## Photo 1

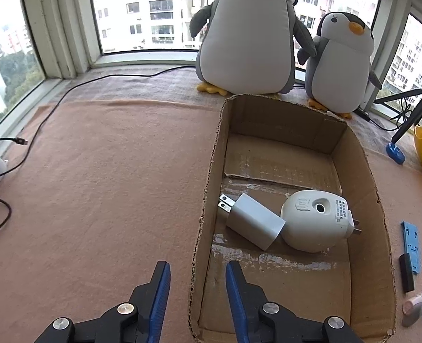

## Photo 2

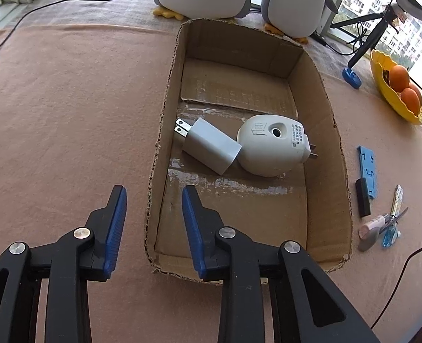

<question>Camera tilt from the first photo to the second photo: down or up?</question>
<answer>Down</answer>
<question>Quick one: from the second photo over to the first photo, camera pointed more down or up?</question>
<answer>Up</answer>
